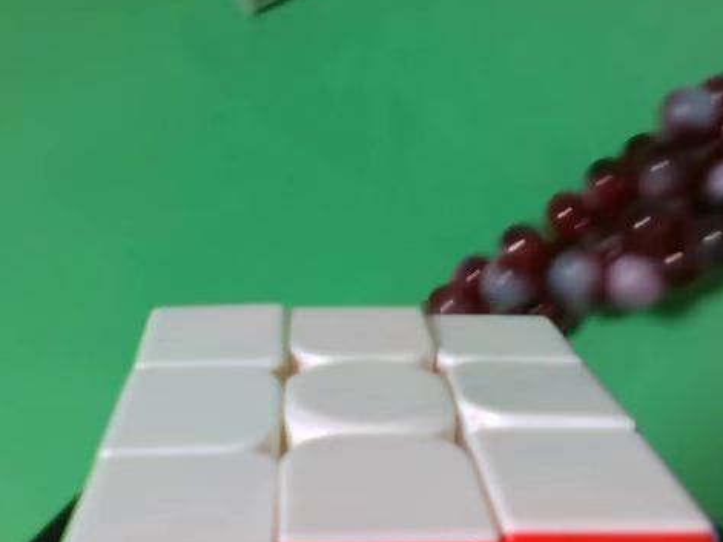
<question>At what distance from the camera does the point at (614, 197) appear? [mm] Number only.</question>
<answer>319</answer>
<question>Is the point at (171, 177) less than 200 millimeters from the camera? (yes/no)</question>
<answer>No.</answer>
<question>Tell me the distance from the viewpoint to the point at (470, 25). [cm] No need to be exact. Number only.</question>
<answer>39</answer>
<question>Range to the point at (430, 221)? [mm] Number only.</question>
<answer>363</answer>
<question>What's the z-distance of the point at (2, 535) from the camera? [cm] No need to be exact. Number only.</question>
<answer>34</answer>
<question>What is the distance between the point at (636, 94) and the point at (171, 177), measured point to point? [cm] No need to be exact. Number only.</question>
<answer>19</answer>
